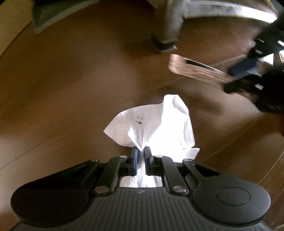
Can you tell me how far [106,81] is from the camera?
0.21m

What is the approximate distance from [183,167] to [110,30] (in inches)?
10.65

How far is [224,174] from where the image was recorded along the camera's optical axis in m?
0.06

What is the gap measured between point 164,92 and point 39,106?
24.2 centimetres

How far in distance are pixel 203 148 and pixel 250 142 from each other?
4.49 inches

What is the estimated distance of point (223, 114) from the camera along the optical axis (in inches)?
7.91

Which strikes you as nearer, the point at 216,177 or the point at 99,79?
the point at 216,177

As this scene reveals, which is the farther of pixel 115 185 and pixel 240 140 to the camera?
pixel 240 140

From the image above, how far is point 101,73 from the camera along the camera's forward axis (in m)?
0.21

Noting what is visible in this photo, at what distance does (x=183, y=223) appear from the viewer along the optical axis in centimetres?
3.8

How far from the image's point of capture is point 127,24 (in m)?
0.23

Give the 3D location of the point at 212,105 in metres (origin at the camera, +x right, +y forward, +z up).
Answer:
(0.124, 0.203, 0.022)

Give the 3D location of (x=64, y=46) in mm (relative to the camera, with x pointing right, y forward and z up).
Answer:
(-167, 225, 156)

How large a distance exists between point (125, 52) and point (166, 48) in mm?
74

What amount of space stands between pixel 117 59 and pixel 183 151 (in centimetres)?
18.7

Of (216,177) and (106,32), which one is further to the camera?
(106,32)

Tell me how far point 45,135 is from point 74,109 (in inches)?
3.21

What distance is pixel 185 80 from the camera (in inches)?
8.23

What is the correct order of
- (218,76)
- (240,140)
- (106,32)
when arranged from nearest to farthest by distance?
(218,76), (240,140), (106,32)

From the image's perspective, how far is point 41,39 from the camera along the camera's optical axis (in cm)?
23.3

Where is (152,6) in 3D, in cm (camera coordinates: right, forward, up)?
(2.8, 23.1, 26.6)

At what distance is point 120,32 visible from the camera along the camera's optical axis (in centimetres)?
22.2

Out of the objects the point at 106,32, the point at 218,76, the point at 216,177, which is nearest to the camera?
the point at 216,177
